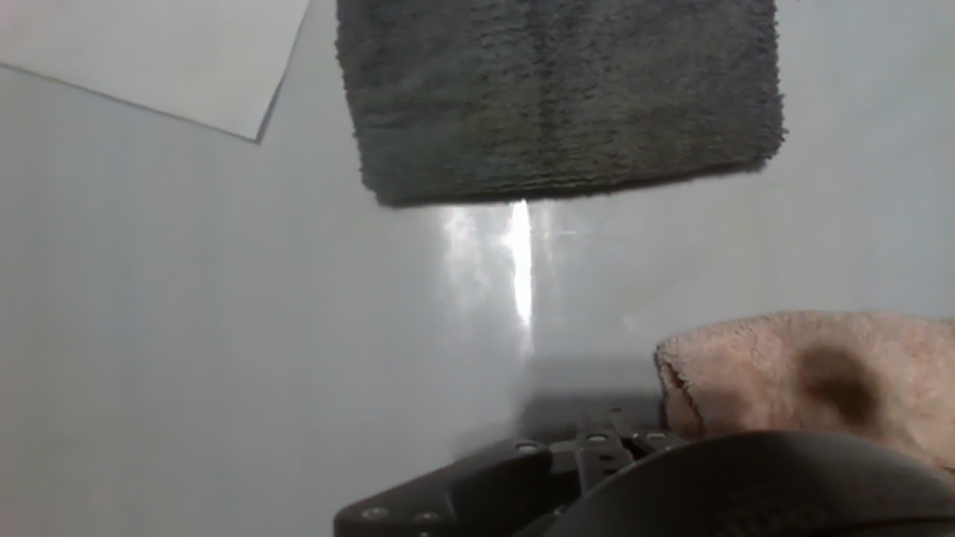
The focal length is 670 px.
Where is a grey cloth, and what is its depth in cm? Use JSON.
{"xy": [525, 97], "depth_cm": 29.0}
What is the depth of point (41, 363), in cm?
34.4
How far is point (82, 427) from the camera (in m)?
0.341
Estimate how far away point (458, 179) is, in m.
0.306
